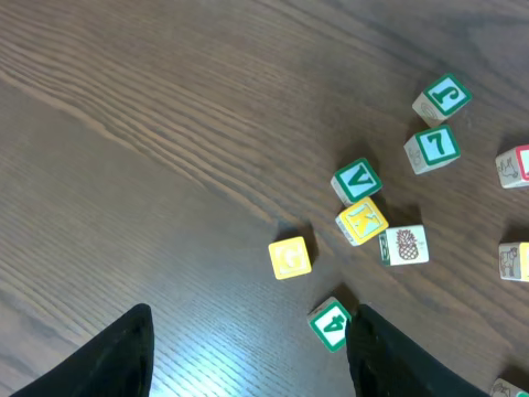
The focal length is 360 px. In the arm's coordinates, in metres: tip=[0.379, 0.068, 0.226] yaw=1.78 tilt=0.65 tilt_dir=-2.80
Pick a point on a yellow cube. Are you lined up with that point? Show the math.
Yellow cube: pixel (287, 251)
Going straight down, the gripper lands at: (271, 285)
Error right in the picture ≈ 0.013 m
Error up in the picture ≈ 0.029 m
Picture right, in the arm's axes = (cos(yaw), sin(yaw)) = (cos(1.78), sin(1.78)) = (-0.208, 0.978)
Picture up, in the arm's axes = (-sin(yaw), cos(yaw)) = (-0.978, -0.208)
Move = error right × picture right + error up × picture up = 0.013 × (-0.208, 0.978) + 0.029 × (-0.978, -0.208) = (-0.031, 0.007) m
Target = tip + move = (0.379, 0.068) + (-0.031, 0.007) = (0.348, 0.075) m
Distance to move = √((-0.031)² + 0.007²) = 0.032 m
Lined up (within 0.02 m)? 0.032 ≥ 0.02, so no
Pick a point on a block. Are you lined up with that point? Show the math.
Block: pixel (356, 182)
Going straight down, the gripper lands at: (271, 285)
Error right in the picture ≈ 0.071 m
Error up in the picture ≈ 0.086 m
Picture right, in the arm's axes = (cos(yaw), sin(yaw)) = (cos(1.78), sin(1.78)) = (-0.208, 0.978)
Picture up, in the arm's axes = (-sin(yaw), cos(yaw)) = (-0.978, -0.208)
Move = error right × picture right + error up × picture up = 0.071 × (-0.208, 0.978) + 0.086 × (-0.978, -0.208) = (-0.099, 0.052) m
Target = tip + move = (0.379, 0.068) + (-0.099, 0.052) = (0.280, 0.120) m
Distance to move = √((-0.099)² + 0.052²) = 0.112 m
Lined up (within 0.02 m)? 0.112 ≥ 0.02, so no
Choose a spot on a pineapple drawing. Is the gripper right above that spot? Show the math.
Pineapple drawing: pixel (407, 247)
Going straight down, the gripper lands at: (271, 285)
Error right in the picture ≈ 0.109 m
Error up in the picture ≈ 0.033 m
Picture right, in the arm's axes = (cos(yaw), sin(yaw)) = (cos(1.78), sin(1.78)) = (-0.208, 0.978)
Picture up, in the arm's axes = (-sin(yaw), cos(yaw)) = (-0.978, -0.208)
Move = error right × picture right + error up × picture up = 0.109 × (-0.208, 0.978) + 0.033 × (-0.978, -0.208) = (-0.055, 0.100) m
Target = tip + move = (0.379, 0.068) + (-0.055, 0.100) = (0.324, 0.168) m
Distance to move = √((-0.055)² + 0.100²) = 0.114 m
Lined up (within 0.02 m)? 0.114 ≥ 0.02, so no
